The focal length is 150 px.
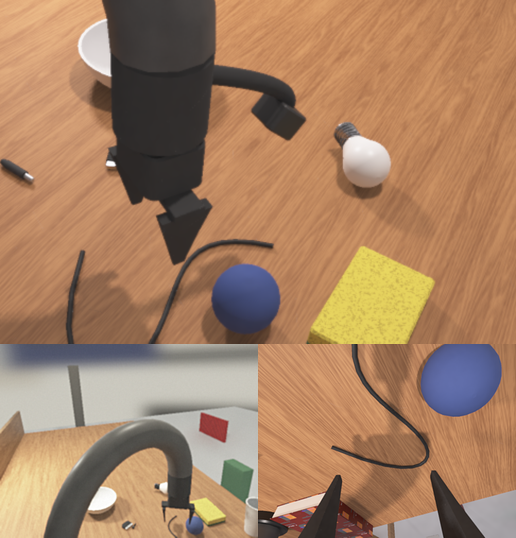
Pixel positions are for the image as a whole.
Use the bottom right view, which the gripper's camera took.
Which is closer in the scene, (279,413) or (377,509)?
(279,413)

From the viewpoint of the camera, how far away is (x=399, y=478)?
25.0 centimetres

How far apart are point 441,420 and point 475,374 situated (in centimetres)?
8.8

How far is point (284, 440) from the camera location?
0.19 meters

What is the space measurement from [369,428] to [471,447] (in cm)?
14.3

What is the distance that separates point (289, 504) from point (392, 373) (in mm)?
298

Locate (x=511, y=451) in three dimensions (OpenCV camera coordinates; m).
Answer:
(0.179, 0.015, 0.218)

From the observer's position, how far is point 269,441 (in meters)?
0.19

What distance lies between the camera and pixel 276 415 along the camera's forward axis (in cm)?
16.6

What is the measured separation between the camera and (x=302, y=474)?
0.23 meters

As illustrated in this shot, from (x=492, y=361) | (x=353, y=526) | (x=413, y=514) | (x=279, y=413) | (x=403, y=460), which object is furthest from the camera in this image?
(x=413, y=514)

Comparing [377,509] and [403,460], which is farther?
[377,509]

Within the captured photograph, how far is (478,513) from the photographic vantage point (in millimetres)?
2258

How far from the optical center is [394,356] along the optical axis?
133 millimetres

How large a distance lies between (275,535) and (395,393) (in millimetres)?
366

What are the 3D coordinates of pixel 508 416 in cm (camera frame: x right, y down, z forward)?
(14.3, -2.9, 17.8)

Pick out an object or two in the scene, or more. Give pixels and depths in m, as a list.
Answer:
- book [306, 506]: 0.261 m
- ball [460, 378]: 0.095 m

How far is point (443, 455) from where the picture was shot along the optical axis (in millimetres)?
218
